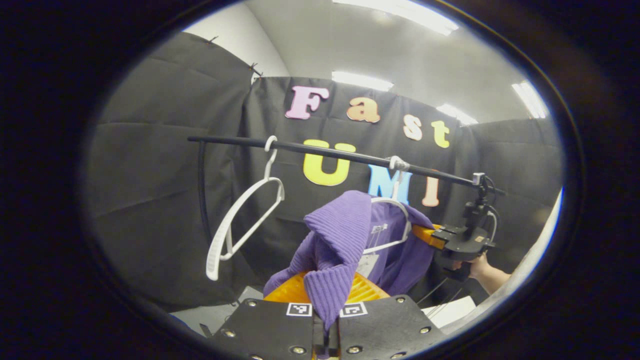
**distance from camera to the black rail at [340, 152] in millimetres?**
About 317 mm

**distance from camera to the spot at [228, 285] in millimetres?**
About 874 mm

**distance from camera to the spot at [206, 83] in millimetres?**
About 582 mm

**distance from camera to the spot at [269, 249] in millimetres?**
About 1026 mm

**distance from camera to the spot at [262, 273] in millimetres?**
About 1052 mm

**distance from camera to the spot at [371, 95] in millimetres?**
About 982 mm

**quick q: the spot at [259, 230] under 500 mm from the cam? Return a boolean.**
False

**What is the Euclidean distance between the spot at [269, 249] and the spot at [371, 95] in millimetres?**
About 1496 mm

